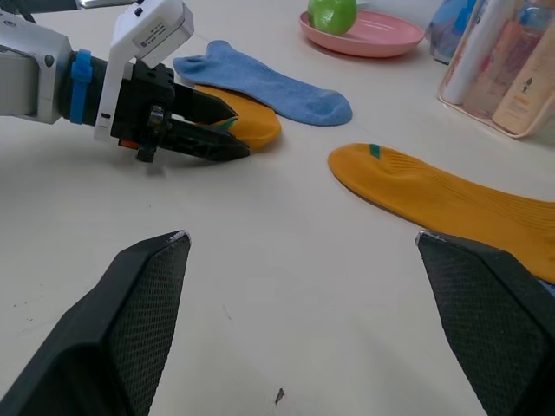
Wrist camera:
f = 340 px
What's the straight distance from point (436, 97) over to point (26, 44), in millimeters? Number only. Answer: 410
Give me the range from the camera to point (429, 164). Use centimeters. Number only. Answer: 29.8
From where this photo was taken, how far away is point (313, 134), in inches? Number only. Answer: 12.5
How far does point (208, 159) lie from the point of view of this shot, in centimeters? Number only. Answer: 26.7
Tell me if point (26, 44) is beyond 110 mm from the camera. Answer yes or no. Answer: Yes
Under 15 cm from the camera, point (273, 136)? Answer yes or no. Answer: No
